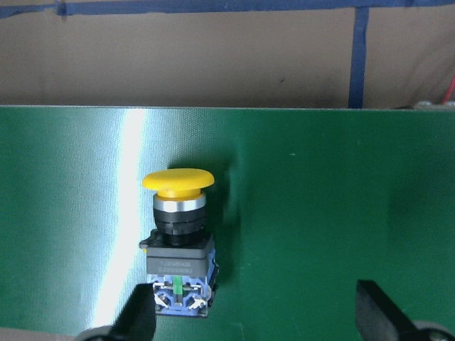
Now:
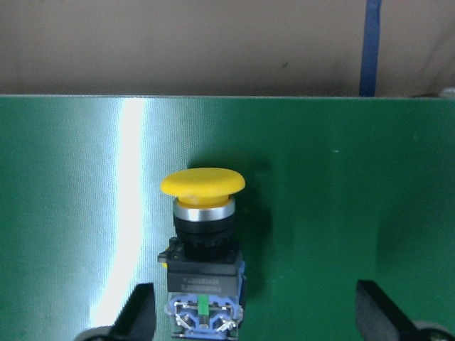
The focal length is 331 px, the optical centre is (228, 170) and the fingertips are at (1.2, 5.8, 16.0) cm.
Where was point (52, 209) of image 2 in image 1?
[52, 205]
